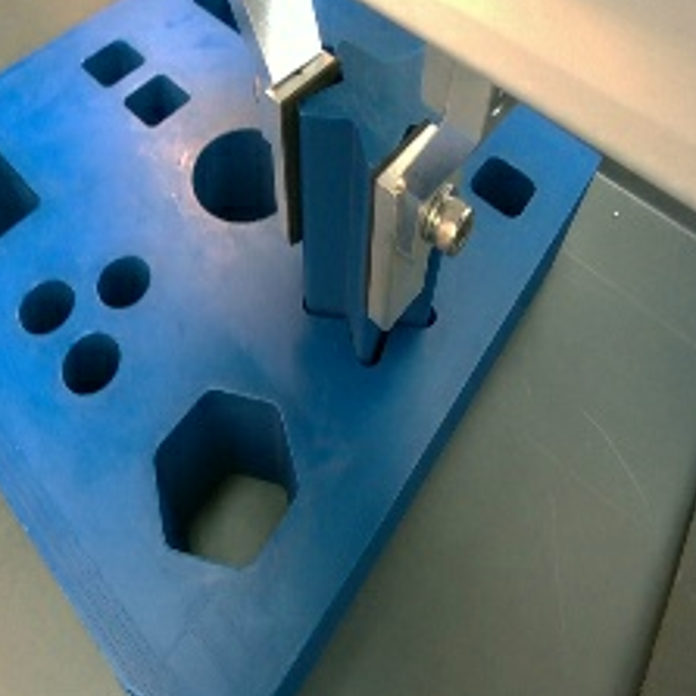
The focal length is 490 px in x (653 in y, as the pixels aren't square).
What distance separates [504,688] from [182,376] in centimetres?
13.8

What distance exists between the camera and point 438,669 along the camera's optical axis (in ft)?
0.568

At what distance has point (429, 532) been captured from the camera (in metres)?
0.195

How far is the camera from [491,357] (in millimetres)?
184

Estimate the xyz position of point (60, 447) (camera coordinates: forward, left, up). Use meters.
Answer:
(0.140, 0.086, -0.022)

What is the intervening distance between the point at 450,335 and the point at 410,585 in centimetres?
7.4

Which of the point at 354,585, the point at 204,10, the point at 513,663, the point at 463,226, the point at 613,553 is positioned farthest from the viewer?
the point at 204,10

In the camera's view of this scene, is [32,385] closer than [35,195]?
Yes

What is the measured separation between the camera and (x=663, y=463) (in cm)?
21.7

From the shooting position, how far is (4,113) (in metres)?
0.198

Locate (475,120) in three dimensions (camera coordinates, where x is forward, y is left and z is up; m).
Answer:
(0.101, -0.026, 0.035)

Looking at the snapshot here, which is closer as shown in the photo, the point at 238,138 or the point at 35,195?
the point at 35,195

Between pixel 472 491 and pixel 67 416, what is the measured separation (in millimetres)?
153

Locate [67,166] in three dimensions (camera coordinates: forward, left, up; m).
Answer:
(0.188, 0.112, 0.054)

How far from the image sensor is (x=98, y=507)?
0.133m

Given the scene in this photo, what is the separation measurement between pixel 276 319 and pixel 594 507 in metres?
0.144

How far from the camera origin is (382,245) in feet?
0.410

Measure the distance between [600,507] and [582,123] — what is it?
0.166 m

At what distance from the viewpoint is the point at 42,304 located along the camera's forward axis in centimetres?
16.6

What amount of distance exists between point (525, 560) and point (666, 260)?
16.1 cm

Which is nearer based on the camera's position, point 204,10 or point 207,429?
point 207,429

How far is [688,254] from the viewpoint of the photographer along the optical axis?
0.273 metres

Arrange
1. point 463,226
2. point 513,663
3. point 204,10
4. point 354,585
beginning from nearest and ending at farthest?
point 463,226
point 354,585
point 513,663
point 204,10
